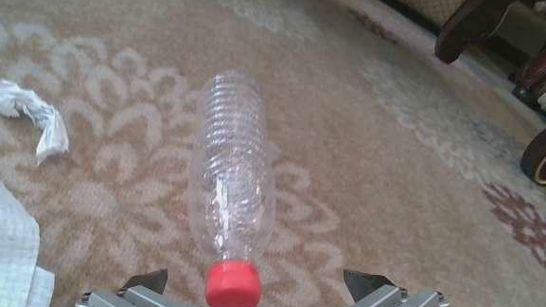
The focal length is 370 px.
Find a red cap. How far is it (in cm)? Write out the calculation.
Pixel: (233, 283)
Edges: (205, 284), (260, 284)
Span in the image = 260 - 205 = 55 px
True span ≈ 3.1 cm
Distance from the camera = focal length · true span / span in the image = 370 · 3.1 / 55 = 20.9 cm
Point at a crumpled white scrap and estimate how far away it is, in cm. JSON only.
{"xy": [26, 110], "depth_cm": 26.2}
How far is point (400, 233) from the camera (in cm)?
40.0
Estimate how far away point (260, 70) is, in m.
0.519
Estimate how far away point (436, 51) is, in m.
1.314
